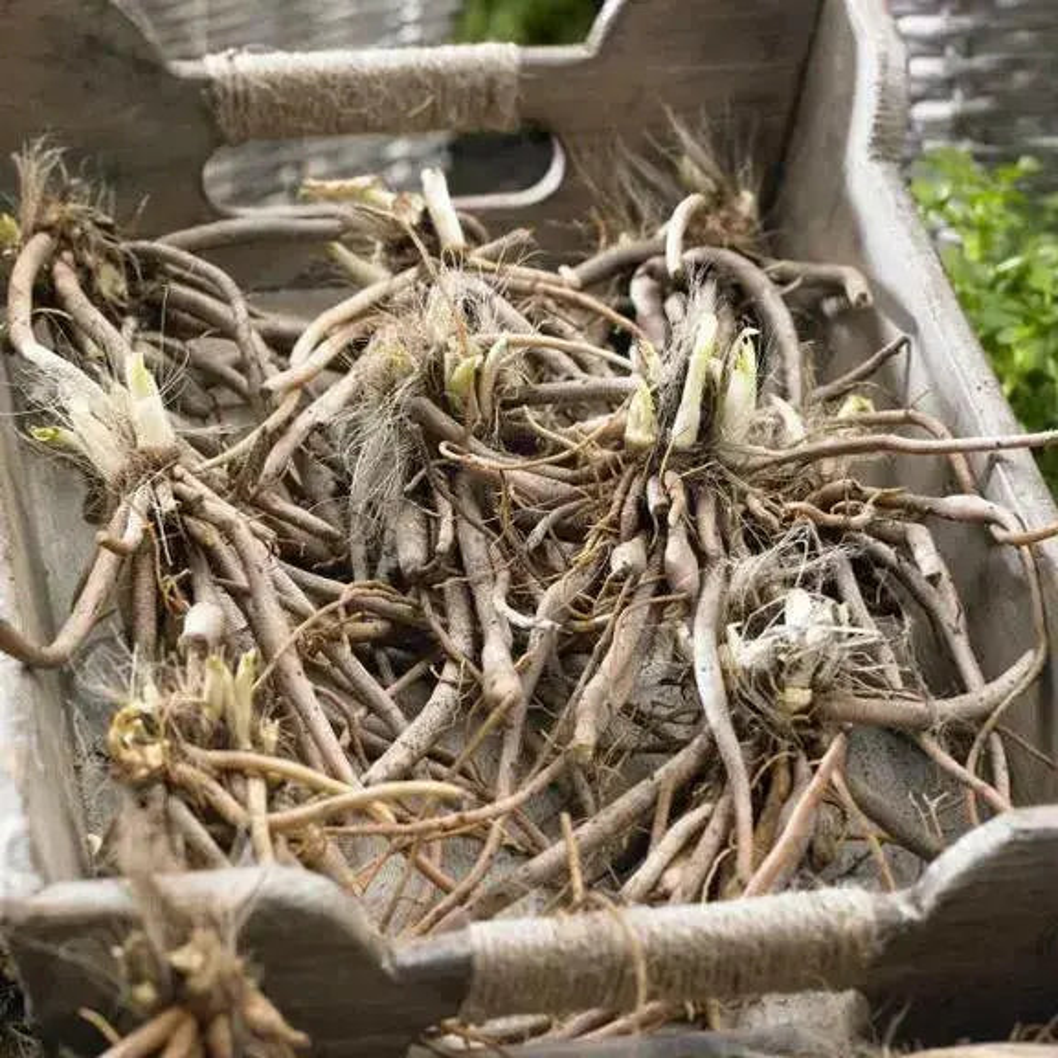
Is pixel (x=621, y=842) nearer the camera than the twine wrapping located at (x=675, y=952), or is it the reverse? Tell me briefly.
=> The twine wrapping located at (x=675, y=952) is nearer.
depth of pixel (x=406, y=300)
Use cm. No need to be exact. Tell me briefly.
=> Roughly 101cm.
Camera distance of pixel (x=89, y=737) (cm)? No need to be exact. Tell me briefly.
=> 89cm from the camera.
